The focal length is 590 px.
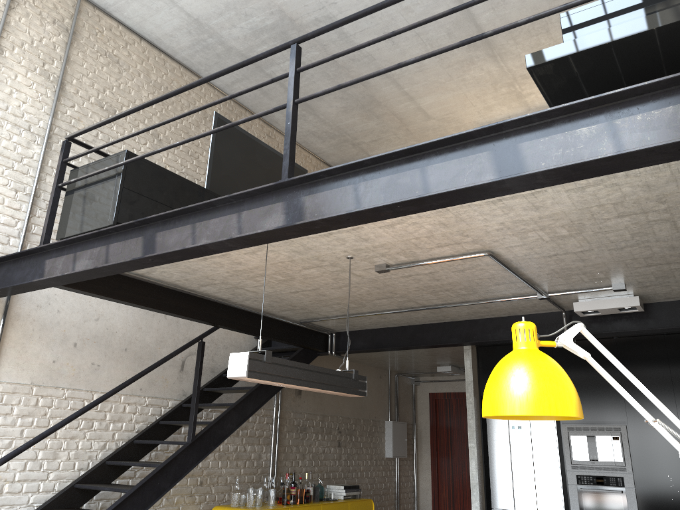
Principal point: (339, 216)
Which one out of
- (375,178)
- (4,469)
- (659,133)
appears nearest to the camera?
(659,133)

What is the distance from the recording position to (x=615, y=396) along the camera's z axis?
564 cm

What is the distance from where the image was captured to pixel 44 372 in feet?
15.3

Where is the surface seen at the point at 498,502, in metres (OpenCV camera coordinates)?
(1.59, 2.87, 5.91)

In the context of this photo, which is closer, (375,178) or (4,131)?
(375,178)

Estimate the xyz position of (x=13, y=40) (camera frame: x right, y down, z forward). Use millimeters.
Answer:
(-2757, -1492, 4964)

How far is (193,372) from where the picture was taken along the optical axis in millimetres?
5944

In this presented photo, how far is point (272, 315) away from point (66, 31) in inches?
128

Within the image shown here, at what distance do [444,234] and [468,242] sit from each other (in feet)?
0.70

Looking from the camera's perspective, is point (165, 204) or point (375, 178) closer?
point (375, 178)

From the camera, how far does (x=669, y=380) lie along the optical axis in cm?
544

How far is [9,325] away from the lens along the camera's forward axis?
14.8 feet

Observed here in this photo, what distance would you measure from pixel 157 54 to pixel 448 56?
3.14m

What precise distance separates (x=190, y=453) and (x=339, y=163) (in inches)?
202

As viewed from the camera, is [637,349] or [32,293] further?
[637,349]

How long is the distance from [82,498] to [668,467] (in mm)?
4956

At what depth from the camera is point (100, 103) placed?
18.3ft

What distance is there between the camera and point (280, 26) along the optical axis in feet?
19.6

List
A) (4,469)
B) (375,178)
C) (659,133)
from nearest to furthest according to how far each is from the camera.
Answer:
(659,133) < (375,178) < (4,469)

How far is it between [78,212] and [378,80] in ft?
13.1

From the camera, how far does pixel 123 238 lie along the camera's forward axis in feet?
11.2

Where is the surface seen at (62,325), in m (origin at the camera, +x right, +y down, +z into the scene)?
(-2.30, 0.90, 4.87)

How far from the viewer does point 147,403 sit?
17.8ft
